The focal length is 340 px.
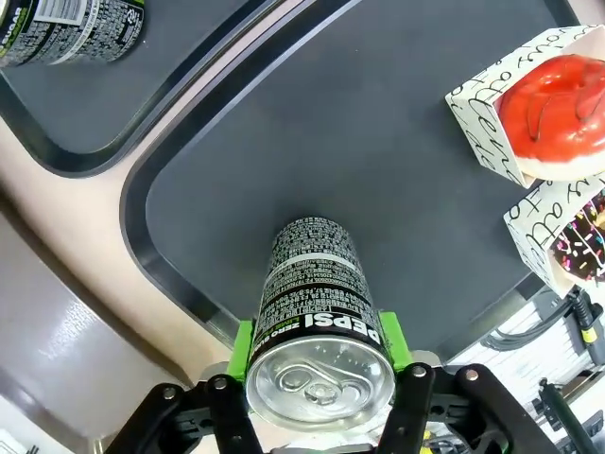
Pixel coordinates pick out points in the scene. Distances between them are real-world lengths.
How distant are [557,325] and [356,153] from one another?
546 millimetres

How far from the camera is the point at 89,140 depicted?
0.182 meters

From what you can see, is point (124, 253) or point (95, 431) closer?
point (124, 253)

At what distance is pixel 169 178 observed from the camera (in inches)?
7.76

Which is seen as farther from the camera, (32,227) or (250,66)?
(32,227)

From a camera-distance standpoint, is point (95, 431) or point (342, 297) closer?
point (342, 297)

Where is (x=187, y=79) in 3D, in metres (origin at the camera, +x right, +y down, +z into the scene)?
(-0.070, -0.094, 0.172)

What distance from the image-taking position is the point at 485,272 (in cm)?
24.0

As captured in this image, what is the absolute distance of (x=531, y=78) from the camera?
0.447 feet

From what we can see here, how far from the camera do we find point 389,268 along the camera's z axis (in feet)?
0.765

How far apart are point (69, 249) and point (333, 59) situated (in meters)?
0.228

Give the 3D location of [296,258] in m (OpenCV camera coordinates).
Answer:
(-0.006, 0.006, 0.156)

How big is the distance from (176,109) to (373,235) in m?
0.147

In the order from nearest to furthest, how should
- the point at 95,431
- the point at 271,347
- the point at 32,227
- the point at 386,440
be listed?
1. the point at 386,440
2. the point at 271,347
3. the point at 32,227
4. the point at 95,431

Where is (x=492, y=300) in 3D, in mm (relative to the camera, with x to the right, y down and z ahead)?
(151, 46, 253)

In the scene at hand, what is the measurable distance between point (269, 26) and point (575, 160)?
0.169 meters

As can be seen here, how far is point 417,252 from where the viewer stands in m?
0.229

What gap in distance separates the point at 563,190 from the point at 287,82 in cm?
19.5

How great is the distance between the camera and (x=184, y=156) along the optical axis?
0.192 meters

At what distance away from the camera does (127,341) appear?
0.242m

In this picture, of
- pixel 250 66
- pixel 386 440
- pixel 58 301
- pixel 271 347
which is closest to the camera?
pixel 386 440

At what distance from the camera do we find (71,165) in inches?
7.22

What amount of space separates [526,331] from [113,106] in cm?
60.1
